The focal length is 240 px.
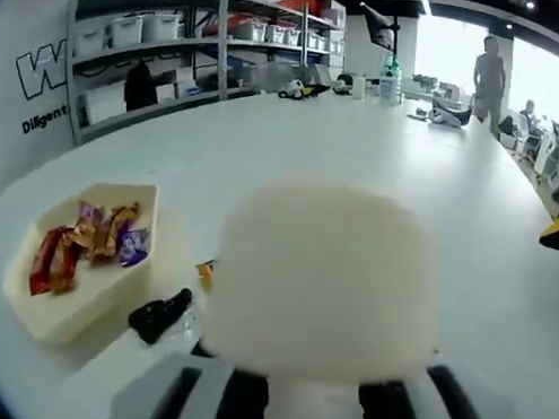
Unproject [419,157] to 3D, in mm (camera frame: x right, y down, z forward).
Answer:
(250, -93, 367)

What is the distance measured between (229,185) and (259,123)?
0.343 m

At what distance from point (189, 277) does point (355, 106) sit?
0.875 m

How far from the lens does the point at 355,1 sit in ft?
11.739

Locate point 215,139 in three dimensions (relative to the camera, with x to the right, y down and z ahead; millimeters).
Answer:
(-136, -142, 466)

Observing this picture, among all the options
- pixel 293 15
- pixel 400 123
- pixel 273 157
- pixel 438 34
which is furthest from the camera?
pixel 438 34

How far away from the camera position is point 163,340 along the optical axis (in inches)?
4.72

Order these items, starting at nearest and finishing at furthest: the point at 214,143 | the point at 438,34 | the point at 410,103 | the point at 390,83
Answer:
the point at 214,143, the point at 390,83, the point at 410,103, the point at 438,34

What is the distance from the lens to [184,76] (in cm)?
195.0

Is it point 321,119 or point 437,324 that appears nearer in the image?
point 437,324

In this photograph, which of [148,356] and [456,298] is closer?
[148,356]

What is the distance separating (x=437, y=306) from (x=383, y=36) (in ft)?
6.642

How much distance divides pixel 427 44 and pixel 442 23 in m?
0.687

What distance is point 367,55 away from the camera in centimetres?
418.3

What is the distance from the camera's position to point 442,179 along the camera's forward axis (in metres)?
0.294

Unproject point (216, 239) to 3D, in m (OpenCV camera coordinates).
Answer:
(-0.056, 0.027, 0.204)

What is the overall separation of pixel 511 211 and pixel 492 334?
22.1cm

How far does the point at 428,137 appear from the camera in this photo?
19.67 inches

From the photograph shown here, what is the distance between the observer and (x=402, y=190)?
0.878 ft

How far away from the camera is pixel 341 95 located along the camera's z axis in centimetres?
116.2

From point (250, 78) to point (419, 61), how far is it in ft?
13.126

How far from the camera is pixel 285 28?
2.370 m

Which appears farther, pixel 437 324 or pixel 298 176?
pixel 298 176
